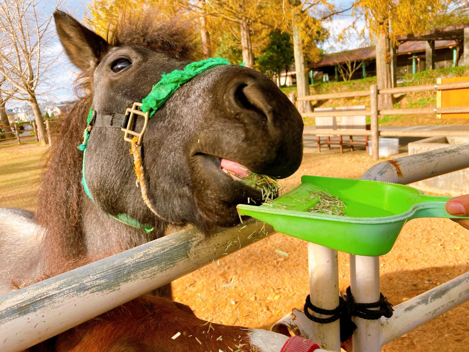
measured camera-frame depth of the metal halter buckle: 74.0 centimeters
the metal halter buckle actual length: 6.5 centimeters
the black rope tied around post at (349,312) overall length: 13.8 centimeters
